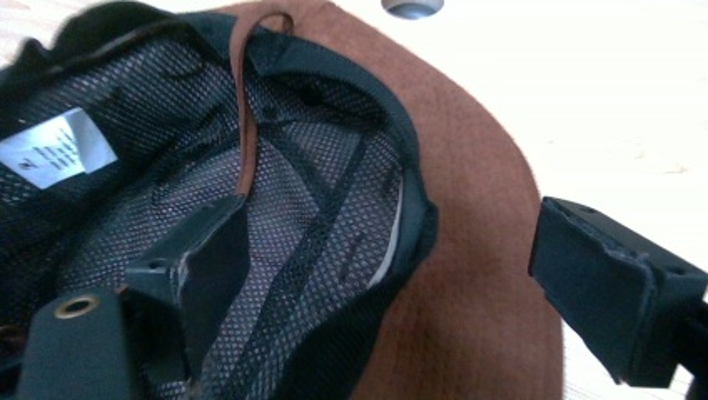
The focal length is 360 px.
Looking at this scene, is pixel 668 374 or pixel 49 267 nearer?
pixel 668 374

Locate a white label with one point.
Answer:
(54, 154)

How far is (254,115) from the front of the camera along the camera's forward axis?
0.203 metres

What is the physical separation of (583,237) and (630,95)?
20.4cm

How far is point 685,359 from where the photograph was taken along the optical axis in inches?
2.48

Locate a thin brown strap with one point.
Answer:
(244, 100)

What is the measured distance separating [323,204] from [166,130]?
97 mm

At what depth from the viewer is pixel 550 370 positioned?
14.6 centimetres

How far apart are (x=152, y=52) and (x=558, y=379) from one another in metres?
0.233

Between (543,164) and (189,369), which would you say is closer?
(189,369)

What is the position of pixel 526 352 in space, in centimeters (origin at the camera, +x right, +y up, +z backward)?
(7.0, -6.2, -14.6)

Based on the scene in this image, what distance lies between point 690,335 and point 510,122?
17.7cm

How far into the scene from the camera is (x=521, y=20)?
0.266m

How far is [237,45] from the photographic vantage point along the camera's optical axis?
6.92 inches

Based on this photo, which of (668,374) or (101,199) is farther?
(101,199)

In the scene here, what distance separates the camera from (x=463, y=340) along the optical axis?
0.142 metres

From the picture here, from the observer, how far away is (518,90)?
0.762ft

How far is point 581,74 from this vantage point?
0.235 m

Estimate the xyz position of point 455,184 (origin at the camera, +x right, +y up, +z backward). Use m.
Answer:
(0.048, 0.007, -0.171)
